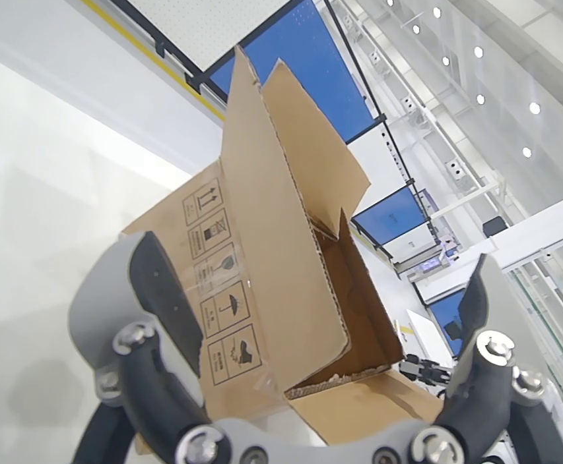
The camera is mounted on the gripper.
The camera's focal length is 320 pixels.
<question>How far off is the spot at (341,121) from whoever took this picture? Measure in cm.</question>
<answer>312.4 centimeters.</answer>
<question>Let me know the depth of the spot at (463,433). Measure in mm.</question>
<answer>59 millimeters.</answer>
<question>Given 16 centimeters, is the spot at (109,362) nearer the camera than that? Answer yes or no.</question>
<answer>Yes.</answer>
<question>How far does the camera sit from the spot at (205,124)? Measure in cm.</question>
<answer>235.4 centimeters.</answer>
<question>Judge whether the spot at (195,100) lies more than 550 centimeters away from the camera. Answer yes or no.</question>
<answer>No.</answer>
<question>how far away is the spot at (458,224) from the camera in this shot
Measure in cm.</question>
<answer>613.3 centimeters.</answer>
